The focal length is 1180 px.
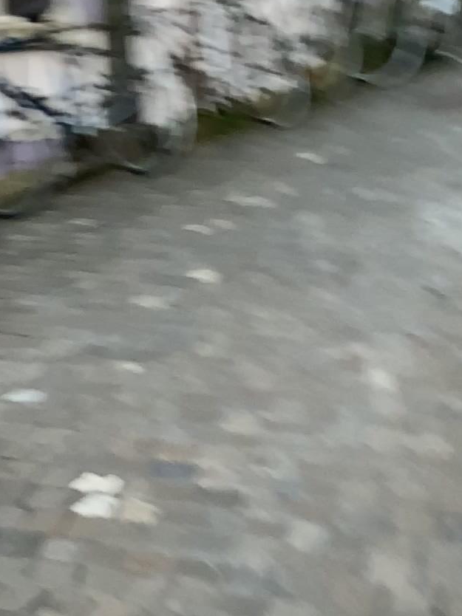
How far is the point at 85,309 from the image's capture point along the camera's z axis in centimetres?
401

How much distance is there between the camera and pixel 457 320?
3.69 m

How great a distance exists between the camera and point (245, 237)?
4.77 m

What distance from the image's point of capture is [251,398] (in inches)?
125

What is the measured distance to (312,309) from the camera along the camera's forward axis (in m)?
3.88

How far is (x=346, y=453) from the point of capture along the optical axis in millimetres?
2820

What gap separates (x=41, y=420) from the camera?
10.1 feet

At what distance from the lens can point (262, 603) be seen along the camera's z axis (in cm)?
221

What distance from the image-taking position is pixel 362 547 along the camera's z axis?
7.87ft
